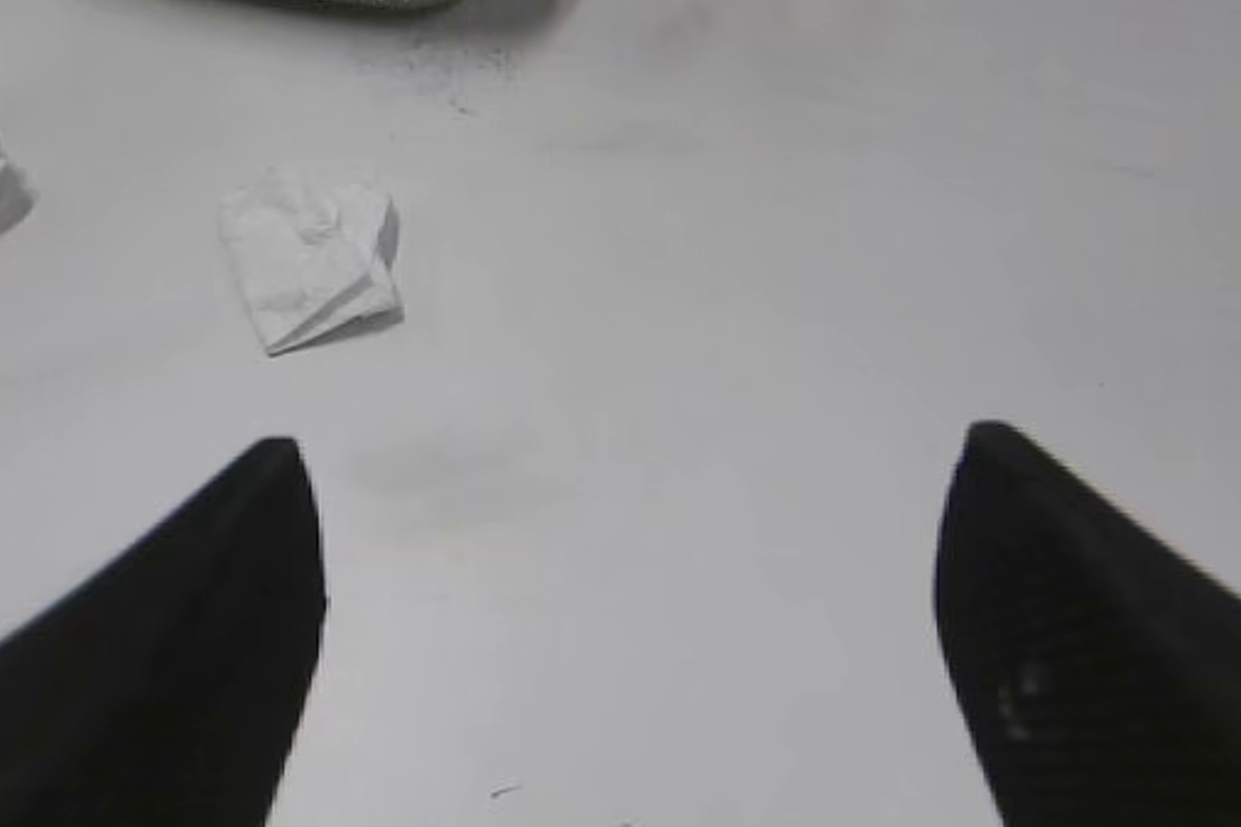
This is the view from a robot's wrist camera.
Q1. What's the camera depth reading for the paper at [305, 244]?
A1. about 15.8 inches

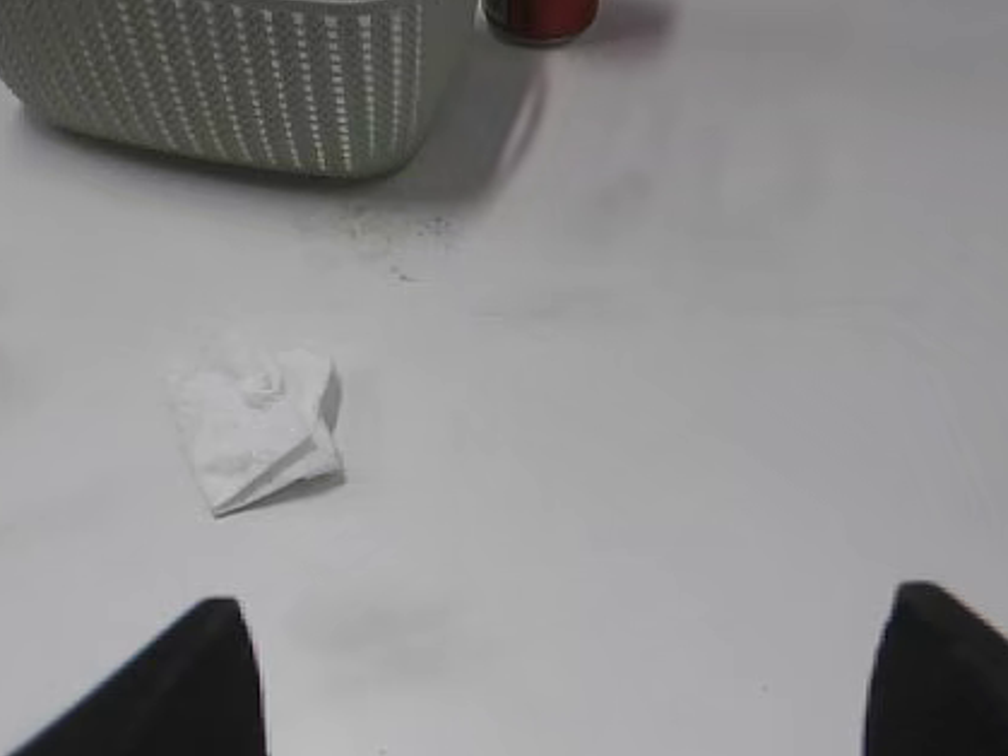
Q2. What's the camera depth reading for the basket?
A2. about 16.1 inches

